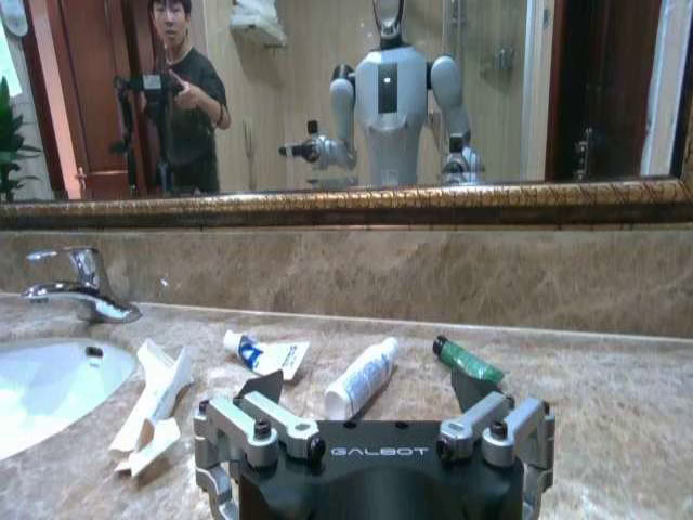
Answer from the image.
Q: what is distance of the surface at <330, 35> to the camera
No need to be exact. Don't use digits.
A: three thousand one hundred four millimetres
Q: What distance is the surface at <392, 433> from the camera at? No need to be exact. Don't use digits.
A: one hundred thirty-one millimetres
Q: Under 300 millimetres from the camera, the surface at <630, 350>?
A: nope
